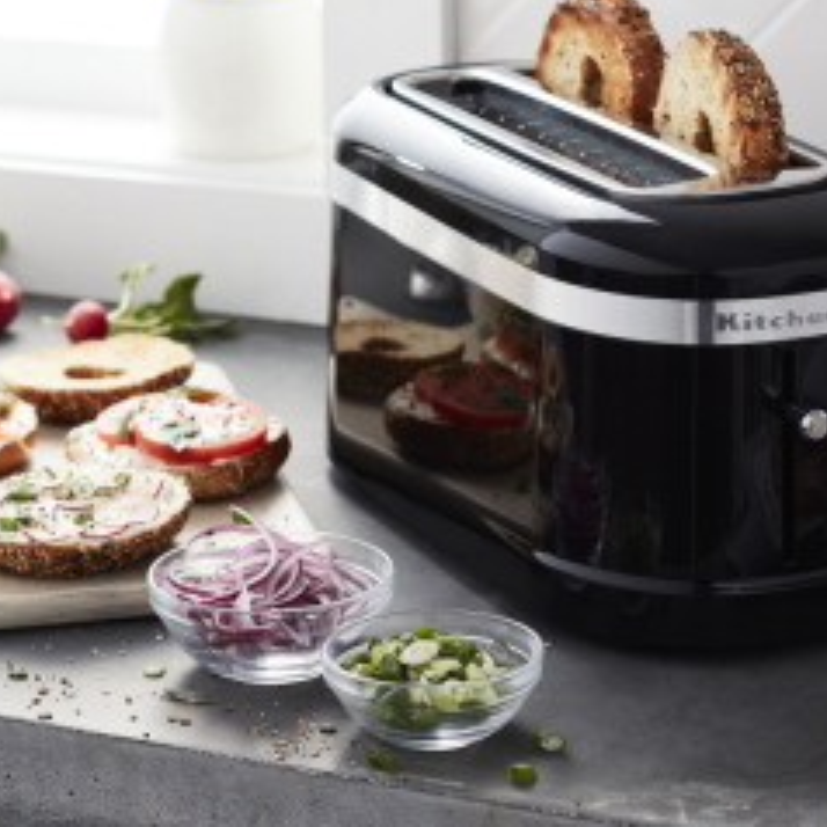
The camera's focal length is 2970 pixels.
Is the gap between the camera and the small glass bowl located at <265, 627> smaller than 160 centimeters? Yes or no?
Yes.
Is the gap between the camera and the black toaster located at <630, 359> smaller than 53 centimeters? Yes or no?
No.
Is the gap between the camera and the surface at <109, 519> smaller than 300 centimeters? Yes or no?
Yes.
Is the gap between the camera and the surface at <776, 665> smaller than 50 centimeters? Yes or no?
No.
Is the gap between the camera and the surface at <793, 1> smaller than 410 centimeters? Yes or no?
Yes.
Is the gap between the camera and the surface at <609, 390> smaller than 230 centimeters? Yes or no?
Yes.
